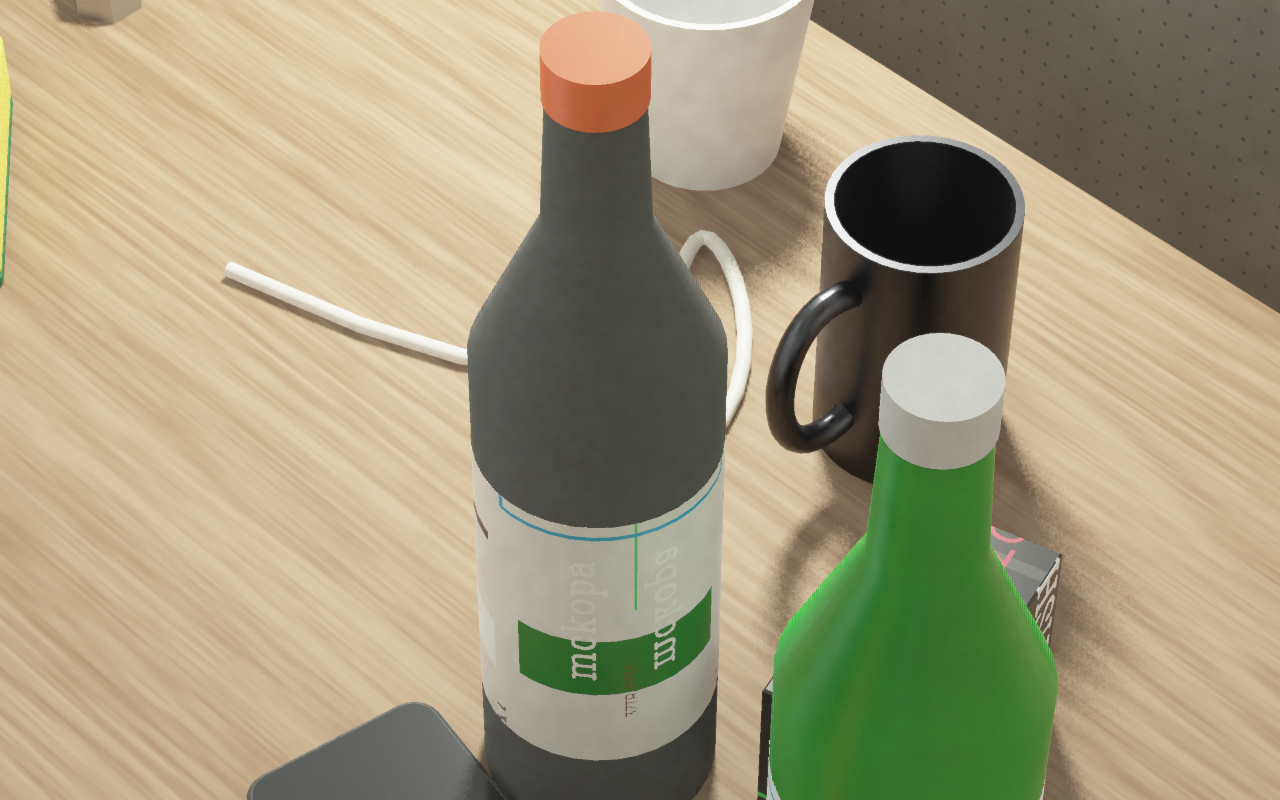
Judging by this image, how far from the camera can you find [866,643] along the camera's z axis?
0.904 m

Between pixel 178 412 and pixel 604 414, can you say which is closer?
pixel 604 414

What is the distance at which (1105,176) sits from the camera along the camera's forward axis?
4.777 ft

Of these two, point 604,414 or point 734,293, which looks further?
point 734,293

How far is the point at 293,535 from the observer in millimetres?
1221

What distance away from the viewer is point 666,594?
3.461 feet

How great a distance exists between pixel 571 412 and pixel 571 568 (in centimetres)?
6.3

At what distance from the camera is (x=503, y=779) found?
1138 millimetres

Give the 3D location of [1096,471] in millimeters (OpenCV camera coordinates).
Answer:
(161, 25, 1243)

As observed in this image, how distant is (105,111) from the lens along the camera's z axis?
137.1 centimetres

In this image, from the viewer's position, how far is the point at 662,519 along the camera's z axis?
102.9cm

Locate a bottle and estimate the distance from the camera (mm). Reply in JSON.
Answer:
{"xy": [919, 616], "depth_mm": 895}

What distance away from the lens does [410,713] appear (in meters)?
1.157

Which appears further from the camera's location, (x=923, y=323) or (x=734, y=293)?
(x=734, y=293)

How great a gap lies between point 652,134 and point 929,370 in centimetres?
48.0

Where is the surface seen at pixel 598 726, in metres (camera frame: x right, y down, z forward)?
(-0.013, 0.101, 1.091)

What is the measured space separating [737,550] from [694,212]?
170mm

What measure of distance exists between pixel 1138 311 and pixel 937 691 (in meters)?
0.422
